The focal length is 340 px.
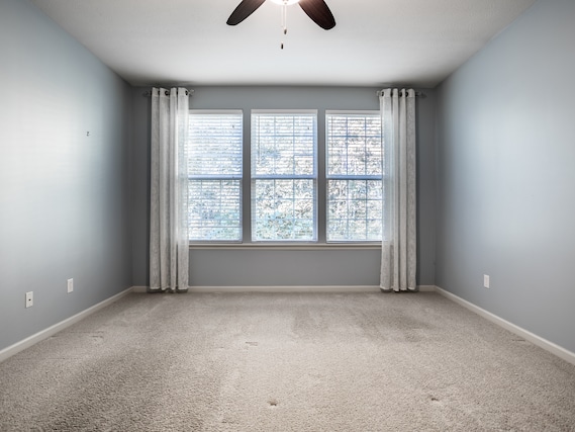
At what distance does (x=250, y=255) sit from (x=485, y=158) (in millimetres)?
2871

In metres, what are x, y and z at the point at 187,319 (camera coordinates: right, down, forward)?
(-0.96, 0.99, 3.26)

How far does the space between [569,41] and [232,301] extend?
147 inches

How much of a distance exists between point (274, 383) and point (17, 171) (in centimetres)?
236

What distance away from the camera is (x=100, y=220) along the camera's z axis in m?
3.65

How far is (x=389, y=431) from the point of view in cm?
155

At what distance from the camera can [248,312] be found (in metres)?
3.48

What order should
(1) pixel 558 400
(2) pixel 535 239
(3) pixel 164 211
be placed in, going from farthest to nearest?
1. (3) pixel 164 211
2. (2) pixel 535 239
3. (1) pixel 558 400

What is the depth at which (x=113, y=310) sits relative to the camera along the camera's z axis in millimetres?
3571

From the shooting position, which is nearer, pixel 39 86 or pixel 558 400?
pixel 558 400

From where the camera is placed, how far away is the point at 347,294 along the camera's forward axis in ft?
13.8

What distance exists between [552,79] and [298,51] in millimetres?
2163

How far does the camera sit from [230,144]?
438 cm

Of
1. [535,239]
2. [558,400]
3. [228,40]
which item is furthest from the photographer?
[228,40]

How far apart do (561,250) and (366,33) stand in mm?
2359

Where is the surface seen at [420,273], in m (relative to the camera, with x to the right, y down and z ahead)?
(1.76, 0.76, 4.43)

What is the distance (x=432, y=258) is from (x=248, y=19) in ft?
11.6

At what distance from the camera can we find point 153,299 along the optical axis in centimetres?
399

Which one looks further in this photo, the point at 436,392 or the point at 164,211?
the point at 164,211

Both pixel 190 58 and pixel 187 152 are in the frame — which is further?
pixel 187 152

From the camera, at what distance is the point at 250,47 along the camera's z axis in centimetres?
332

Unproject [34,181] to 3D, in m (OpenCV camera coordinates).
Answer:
(-1.98, -0.27, 2.67)

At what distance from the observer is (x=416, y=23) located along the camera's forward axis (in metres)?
2.90
